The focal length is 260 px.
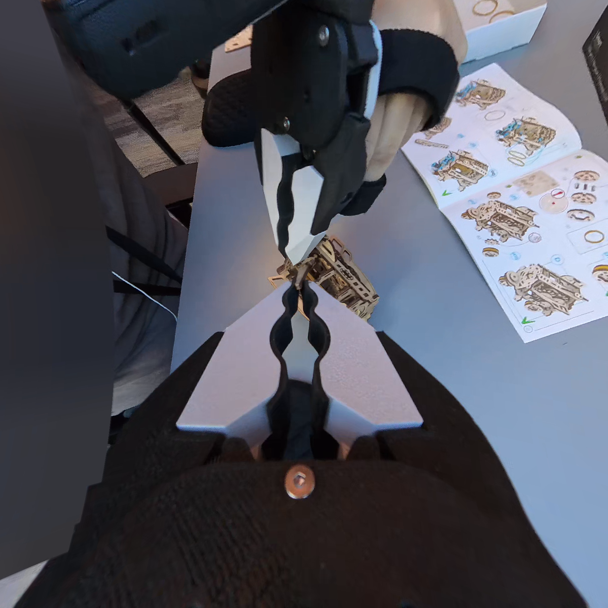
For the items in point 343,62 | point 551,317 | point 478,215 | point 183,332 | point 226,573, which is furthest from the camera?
point 183,332

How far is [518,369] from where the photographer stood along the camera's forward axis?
8.53 inches

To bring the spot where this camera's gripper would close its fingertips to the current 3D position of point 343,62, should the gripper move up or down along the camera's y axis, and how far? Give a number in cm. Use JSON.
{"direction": "up", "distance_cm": 7.7}

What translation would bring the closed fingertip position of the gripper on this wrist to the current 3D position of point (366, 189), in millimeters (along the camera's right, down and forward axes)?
(41, -59, 7)

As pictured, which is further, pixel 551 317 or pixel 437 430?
pixel 551 317

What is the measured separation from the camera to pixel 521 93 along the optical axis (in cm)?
28.1

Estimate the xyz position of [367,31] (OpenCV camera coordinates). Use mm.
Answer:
(24, -101, 94)

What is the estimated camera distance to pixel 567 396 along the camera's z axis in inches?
8.01

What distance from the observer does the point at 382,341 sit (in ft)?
0.298

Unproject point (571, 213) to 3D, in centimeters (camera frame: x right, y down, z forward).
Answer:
(24.5, -8.3, 23.4)

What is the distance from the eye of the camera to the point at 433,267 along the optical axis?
0.258 meters

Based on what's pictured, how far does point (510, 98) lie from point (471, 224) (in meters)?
0.163

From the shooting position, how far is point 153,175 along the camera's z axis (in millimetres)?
572

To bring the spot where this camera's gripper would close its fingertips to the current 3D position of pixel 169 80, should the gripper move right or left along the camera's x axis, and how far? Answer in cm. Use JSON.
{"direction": "left", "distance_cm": 4.1}

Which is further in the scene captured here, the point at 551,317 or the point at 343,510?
the point at 551,317

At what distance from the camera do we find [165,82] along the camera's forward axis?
81mm

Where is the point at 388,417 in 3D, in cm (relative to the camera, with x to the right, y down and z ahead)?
(2.2, 2.9, 6.6)

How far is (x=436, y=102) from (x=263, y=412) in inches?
6.21

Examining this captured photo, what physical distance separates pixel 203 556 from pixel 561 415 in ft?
0.904

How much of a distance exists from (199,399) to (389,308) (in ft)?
0.726

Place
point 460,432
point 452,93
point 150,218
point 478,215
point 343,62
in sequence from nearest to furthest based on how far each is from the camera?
point 460,432 → point 343,62 → point 452,93 → point 478,215 → point 150,218

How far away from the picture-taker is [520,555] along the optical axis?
44 mm

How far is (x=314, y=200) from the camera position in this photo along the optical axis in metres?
0.150

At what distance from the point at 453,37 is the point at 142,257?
330mm

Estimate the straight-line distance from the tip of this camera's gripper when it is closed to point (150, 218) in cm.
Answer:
30.3

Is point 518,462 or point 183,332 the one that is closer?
point 518,462

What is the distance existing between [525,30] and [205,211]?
434mm
